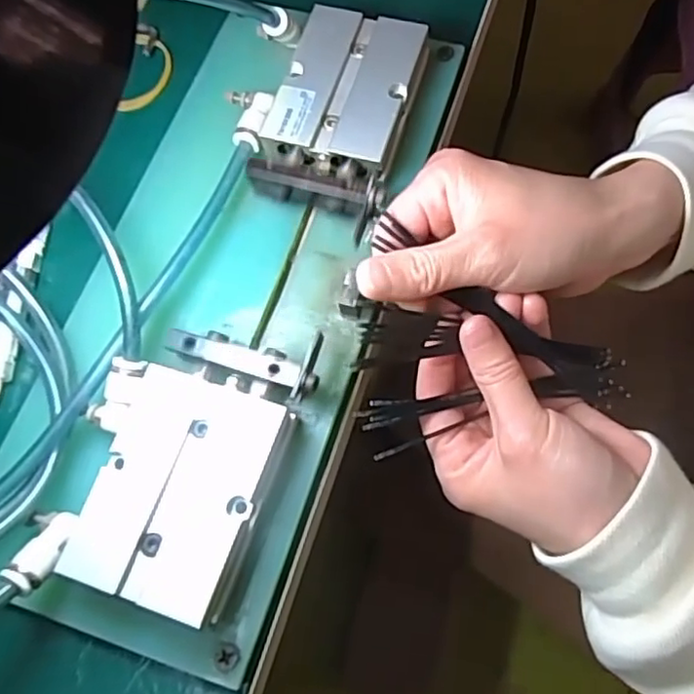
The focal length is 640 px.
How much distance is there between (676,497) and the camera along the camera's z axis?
231mm

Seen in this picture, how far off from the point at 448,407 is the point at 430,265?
0.065m

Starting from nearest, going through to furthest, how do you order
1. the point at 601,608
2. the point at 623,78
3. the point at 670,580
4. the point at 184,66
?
the point at 670,580, the point at 601,608, the point at 184,66, the point at 623,78

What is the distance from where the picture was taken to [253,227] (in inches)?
10.80

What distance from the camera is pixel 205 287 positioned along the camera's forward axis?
10.65 inches

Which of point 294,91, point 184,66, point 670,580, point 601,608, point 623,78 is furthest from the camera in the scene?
point 623,78

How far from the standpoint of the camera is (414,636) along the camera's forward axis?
3.231 feet

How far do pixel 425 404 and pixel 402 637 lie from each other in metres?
0.831

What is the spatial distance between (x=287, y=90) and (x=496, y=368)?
148mm

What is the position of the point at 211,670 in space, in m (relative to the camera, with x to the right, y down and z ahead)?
(-0.044, 0.107, 0.232)

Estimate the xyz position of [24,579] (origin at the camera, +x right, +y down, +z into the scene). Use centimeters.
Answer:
(-10.2, 7.3, 22.6)

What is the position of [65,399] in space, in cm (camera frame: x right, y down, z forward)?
(-10.2, 1.7, 25.2)

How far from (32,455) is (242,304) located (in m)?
0.092

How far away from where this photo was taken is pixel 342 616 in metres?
0.997

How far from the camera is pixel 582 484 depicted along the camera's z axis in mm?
227

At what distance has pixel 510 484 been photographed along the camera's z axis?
0.237 meters

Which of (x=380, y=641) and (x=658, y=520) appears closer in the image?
(x=658, y=520)

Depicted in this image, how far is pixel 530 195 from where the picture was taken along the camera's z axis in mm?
234

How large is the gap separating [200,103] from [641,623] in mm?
278

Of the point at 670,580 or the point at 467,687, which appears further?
the point at 467,687

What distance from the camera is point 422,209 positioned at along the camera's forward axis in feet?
0.807

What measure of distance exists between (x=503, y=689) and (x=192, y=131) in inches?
33.62
